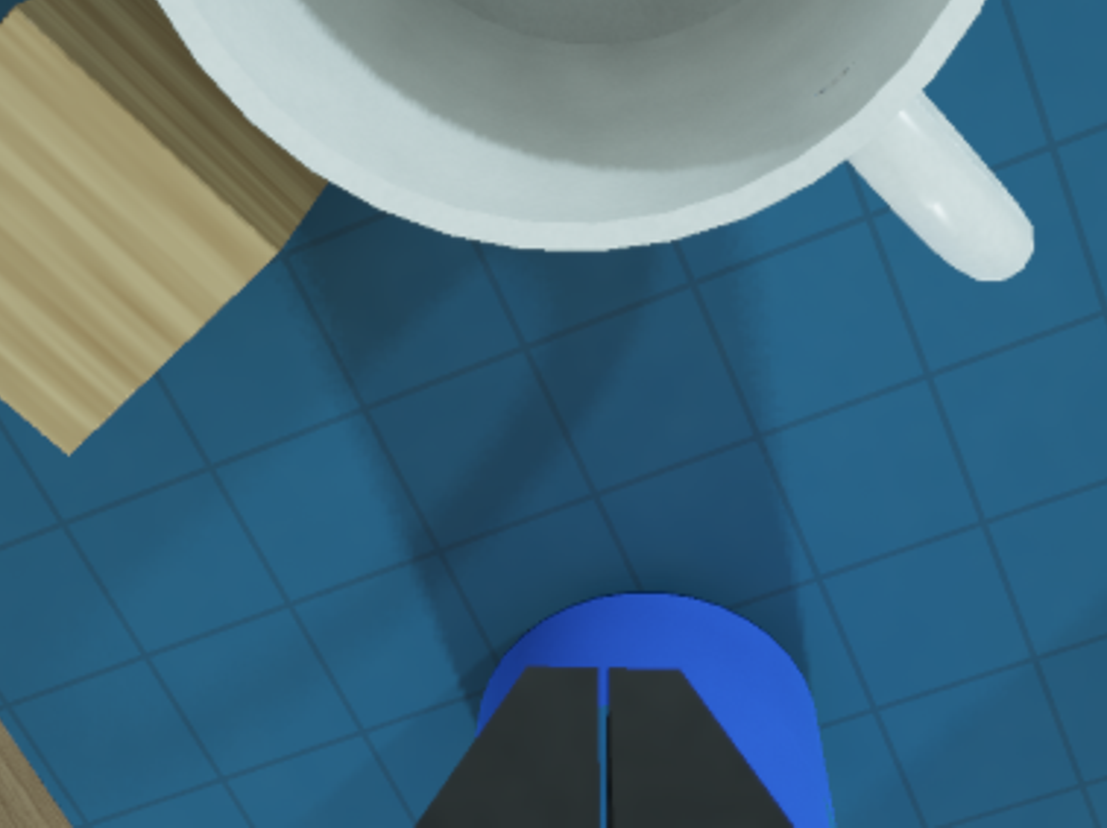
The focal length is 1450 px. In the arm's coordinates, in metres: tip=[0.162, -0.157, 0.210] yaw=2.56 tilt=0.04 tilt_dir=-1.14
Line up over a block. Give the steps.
Block: pixel (71, 203)
Where the gripper would land: (624, 178)
Error right in the picture: about -0.077 m
Error up in the picture: about 0.008 m
Picture right, in the arm's axes = (cos(yaw), sin(yaw)) = (cos(2.56), sin(2.56)) = (-0.836, 0.549)
Picture up, in the arm's axes = (-sin(yaw), cos(yaw)) = (-0.549, -0.836)
Move = error right * picture right + error up * picture up = -0.077 * (-0.836, 0.549) + 0.008 * (-0.549, -0.836) = (0.060, -0.049) m
Target = tip + move = (0.162, -0.157) + (0.060, -0.049) = (0.222, -0.206) m
Distance to move = sqrt(0.060^2 + (-0.049)^2) = 0.077 m
Lined up to begin with (within 0.02 m)? 0.077 >= 0.02, so no
